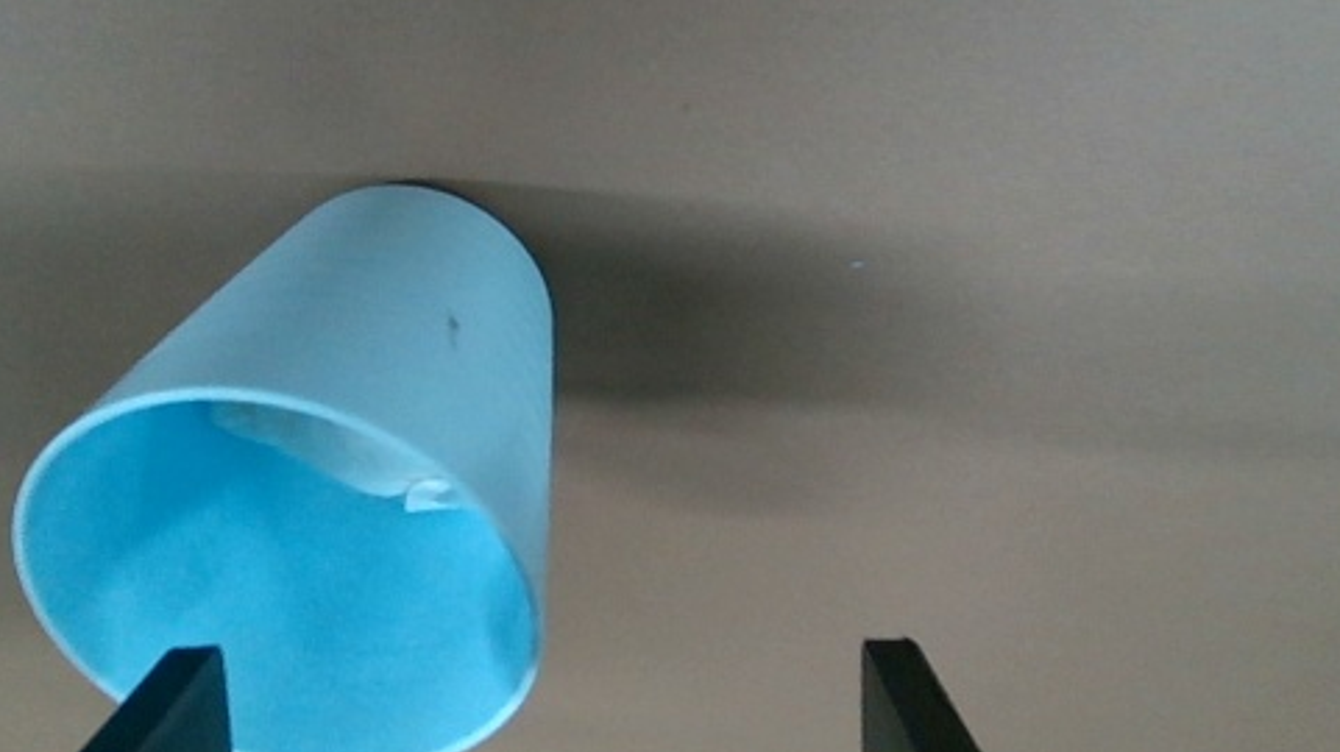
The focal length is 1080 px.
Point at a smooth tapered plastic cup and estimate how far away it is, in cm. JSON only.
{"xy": [307, 488], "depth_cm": 20.7}
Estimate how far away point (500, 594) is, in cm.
17.5
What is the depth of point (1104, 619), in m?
0.248
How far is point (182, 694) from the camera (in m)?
0.134
